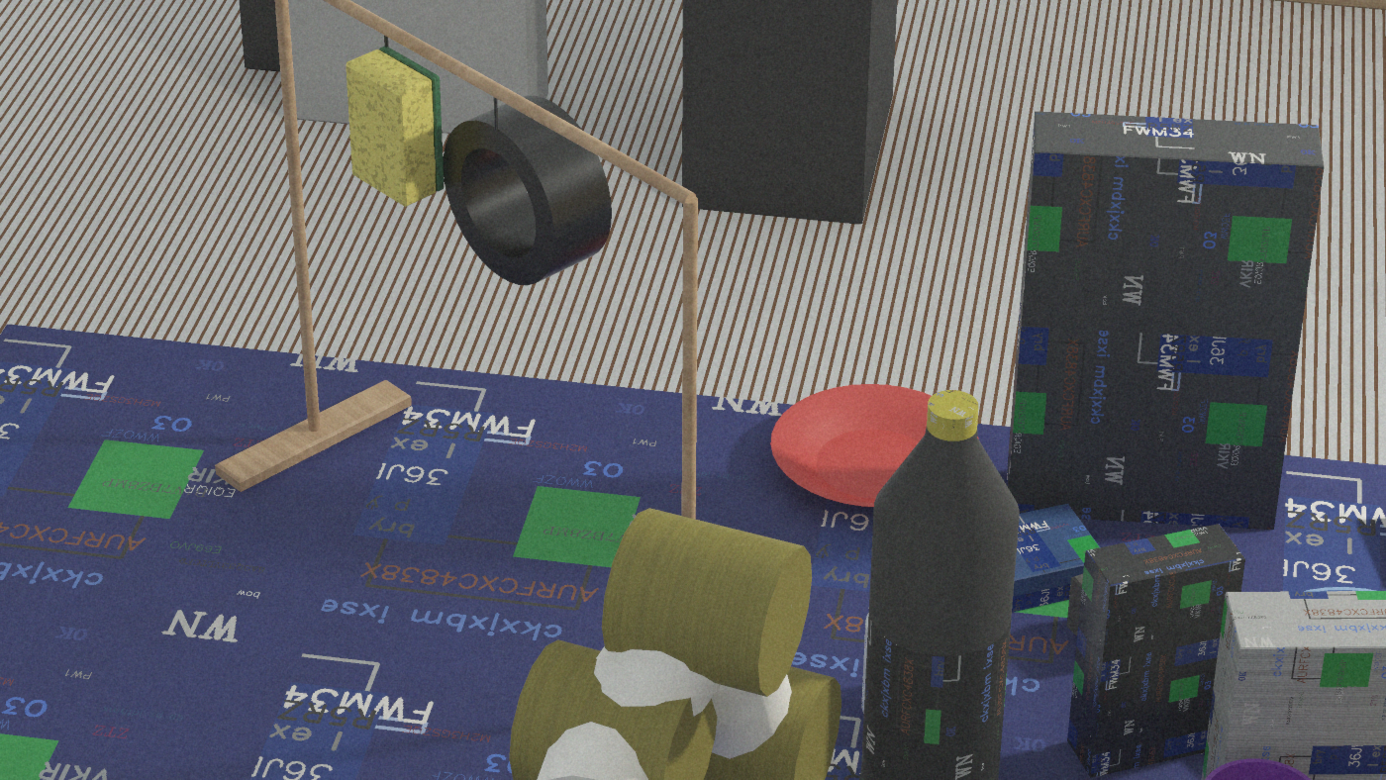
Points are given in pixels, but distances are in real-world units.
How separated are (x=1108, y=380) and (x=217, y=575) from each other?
0.64m

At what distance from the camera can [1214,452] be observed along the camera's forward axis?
227.6 centimetres

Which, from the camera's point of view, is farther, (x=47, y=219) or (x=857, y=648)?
(x=47, y=219)

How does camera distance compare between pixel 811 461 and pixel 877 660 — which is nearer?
pixel 877 660

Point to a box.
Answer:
[1149,647]

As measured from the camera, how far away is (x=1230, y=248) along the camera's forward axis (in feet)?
7.14

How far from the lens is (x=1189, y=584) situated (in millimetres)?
2021

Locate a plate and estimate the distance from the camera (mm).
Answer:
[849,438], 2392 mm

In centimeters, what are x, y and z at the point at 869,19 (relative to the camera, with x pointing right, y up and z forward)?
(20.4, 42.9, 371.8)

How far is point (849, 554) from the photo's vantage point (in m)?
2.28

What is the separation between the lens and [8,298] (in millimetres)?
3742

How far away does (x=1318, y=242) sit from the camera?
3.86m

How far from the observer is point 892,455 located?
93.50 inches

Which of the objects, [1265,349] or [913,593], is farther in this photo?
[1265,349]

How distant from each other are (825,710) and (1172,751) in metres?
0.30

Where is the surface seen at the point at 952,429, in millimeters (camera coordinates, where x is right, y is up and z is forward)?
(153, -23, 1890)

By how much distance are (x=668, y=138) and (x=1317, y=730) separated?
220.3cm

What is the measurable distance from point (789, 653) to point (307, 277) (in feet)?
2.07

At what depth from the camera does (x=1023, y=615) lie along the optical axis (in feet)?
7.32
